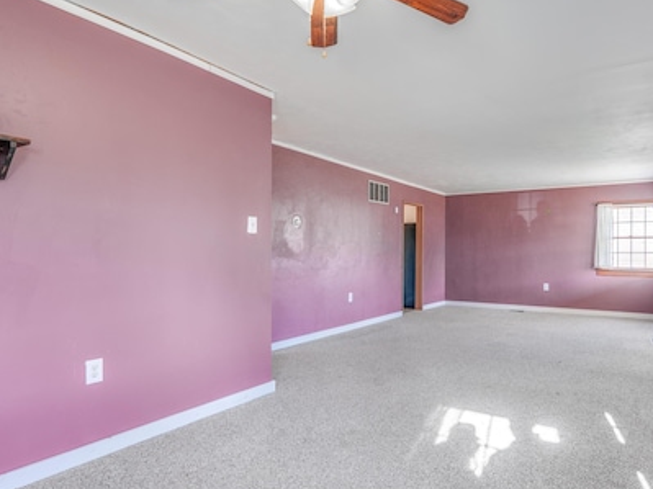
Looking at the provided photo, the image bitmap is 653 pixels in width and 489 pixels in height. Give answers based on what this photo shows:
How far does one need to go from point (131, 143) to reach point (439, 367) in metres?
2.99

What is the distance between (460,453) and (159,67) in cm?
272

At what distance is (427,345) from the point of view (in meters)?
4.67

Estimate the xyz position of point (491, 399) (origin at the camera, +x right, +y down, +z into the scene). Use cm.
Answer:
(120, 112, 288)

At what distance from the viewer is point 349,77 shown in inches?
111

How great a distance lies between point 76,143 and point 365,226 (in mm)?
4175

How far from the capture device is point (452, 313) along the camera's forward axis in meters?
7.02

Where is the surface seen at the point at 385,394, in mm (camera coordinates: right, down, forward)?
(457, 1129, 3104)

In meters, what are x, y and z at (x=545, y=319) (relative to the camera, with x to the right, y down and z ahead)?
(3.44, 1.18, 6.18)

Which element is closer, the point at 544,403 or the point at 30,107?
the point at 30,107

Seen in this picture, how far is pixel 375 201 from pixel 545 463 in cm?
460

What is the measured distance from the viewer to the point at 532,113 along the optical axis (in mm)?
3336

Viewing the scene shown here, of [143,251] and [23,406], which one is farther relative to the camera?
[143,251]

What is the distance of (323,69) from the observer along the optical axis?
8.97ft

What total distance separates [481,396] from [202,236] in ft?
7.37

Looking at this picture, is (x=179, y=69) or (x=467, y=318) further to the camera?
(x=467, y=318)

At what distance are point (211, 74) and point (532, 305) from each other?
21.3 ft

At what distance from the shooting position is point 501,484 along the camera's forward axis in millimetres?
1825

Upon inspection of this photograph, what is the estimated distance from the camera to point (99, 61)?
2366 mm

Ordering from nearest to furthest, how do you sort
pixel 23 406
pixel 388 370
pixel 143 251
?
pixel 23 406 → pixel 143 251 → pixel 388 370

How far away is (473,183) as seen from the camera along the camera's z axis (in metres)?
6.87

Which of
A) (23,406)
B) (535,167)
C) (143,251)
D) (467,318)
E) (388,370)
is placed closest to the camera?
(23,406)

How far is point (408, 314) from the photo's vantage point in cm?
688
